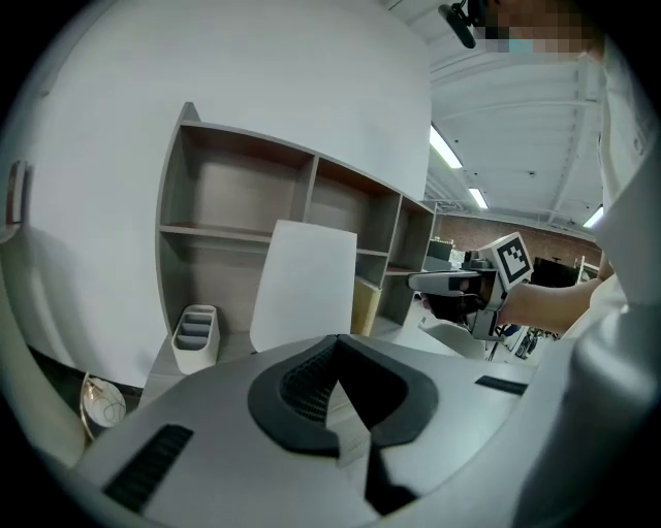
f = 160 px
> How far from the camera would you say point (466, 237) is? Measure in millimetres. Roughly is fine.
The depth is 4151mm.
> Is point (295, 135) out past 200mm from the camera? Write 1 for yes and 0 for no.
1
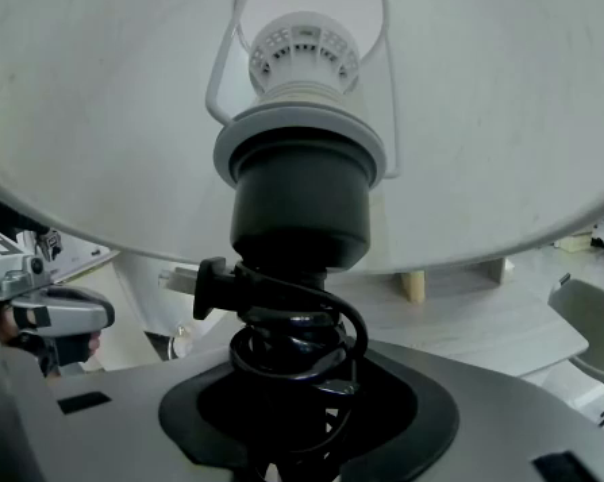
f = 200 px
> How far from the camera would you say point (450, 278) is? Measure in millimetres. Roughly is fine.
The depth is 608mm.
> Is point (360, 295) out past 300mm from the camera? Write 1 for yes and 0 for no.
1
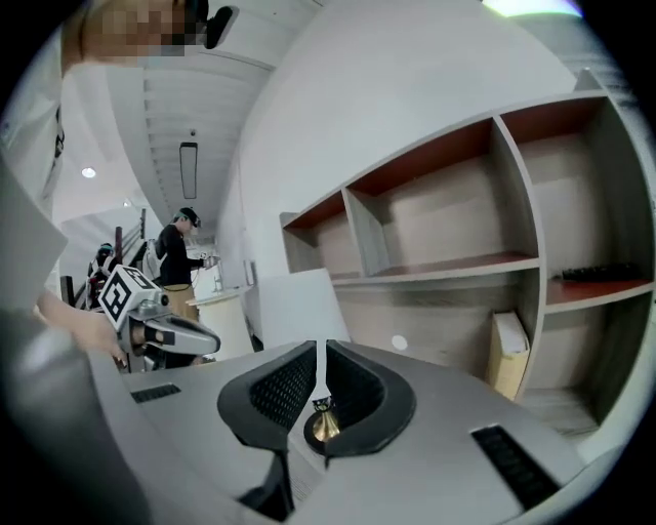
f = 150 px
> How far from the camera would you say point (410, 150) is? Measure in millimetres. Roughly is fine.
The depth is 215mm.
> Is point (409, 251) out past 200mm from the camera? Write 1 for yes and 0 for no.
1
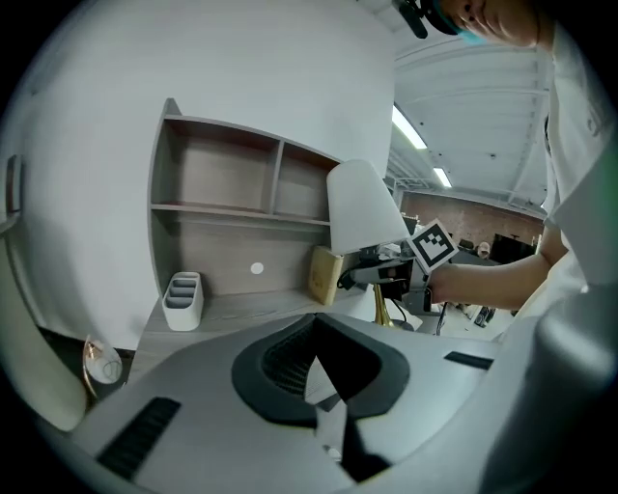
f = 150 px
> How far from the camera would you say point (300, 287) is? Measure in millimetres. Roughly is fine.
The depth is 695mm.
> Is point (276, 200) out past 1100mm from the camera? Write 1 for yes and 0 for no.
0
